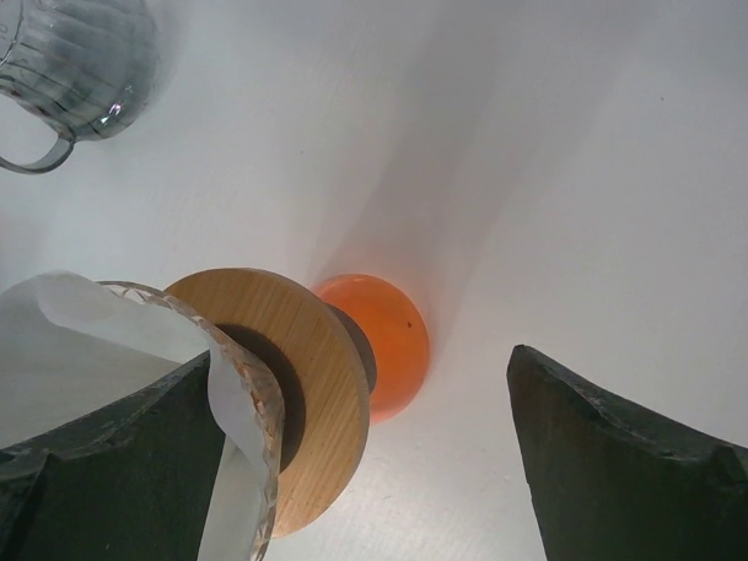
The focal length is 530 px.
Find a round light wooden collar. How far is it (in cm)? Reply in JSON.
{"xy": [270, 313], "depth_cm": 18.2}
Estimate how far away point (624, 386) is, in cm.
27.9
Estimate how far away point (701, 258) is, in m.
0.264
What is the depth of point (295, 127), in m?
0.329
